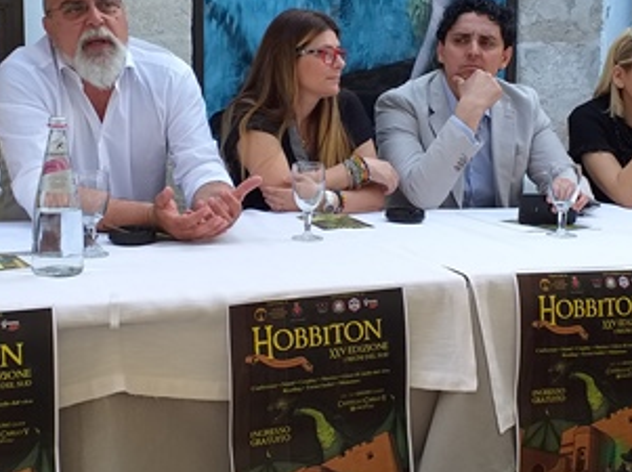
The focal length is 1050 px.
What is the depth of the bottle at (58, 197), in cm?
185.8
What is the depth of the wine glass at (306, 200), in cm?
226.1
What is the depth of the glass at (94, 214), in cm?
204.5
